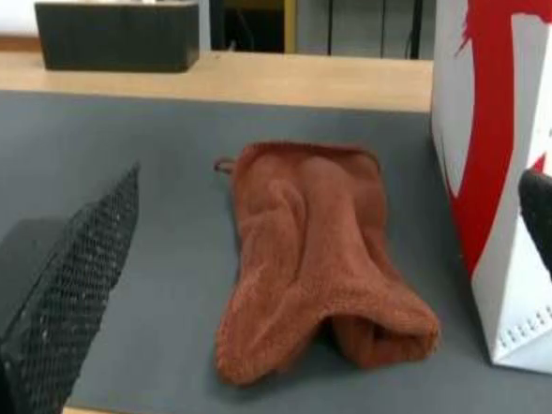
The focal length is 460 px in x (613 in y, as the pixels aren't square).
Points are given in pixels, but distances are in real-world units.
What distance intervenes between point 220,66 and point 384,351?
1.968ft

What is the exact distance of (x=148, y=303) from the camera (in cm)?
26.8

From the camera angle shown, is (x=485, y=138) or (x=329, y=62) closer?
(x=485, y=138)

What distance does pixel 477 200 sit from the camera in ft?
0.873

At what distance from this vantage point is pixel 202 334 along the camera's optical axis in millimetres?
247

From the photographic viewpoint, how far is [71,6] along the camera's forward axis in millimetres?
693

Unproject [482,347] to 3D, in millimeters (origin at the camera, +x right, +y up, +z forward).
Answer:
(108, -55, 240)

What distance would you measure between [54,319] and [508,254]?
0.654 ft

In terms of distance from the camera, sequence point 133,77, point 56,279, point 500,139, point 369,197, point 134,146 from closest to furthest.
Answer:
point 56,279
point 500,139
point 369,197
point 134,146
point 133,77

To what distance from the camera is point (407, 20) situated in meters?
2.497

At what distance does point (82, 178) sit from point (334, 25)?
2.369m

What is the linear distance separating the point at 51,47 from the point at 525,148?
0.716m

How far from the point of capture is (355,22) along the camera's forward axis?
2.557 meters

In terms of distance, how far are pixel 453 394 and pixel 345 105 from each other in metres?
0.408

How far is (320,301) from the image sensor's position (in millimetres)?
211

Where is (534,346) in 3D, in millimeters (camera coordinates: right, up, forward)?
(126, -51, 223)

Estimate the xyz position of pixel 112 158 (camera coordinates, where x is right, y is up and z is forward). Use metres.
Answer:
(-0.156, 0.035, 0.440)

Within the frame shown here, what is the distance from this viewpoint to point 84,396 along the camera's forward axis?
21.6 cm

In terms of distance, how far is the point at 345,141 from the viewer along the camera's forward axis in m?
0.479

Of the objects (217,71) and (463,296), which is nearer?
(463,296)

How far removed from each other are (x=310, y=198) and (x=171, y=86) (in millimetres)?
416

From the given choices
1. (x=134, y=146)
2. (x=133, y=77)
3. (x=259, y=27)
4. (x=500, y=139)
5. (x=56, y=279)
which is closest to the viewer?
(x=56, y=279)
